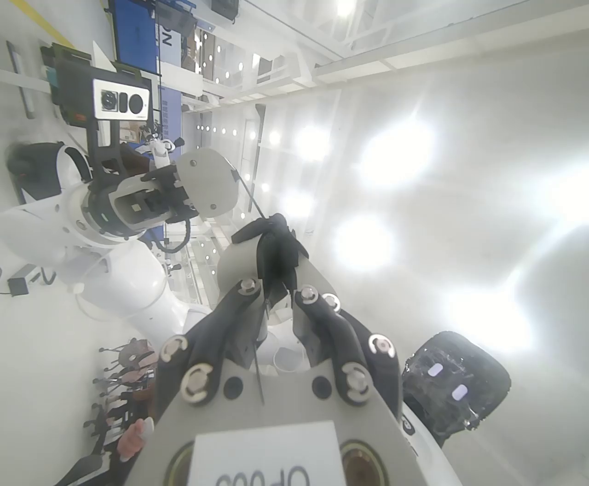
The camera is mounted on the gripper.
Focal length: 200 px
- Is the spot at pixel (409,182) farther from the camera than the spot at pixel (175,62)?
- nope
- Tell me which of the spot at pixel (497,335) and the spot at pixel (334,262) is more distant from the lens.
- the spot at pixel (334,262)
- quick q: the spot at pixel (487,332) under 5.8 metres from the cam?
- yep
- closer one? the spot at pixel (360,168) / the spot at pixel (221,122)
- the spot at pixel (360,168)
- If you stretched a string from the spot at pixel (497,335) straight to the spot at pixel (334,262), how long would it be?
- 3.0 metres
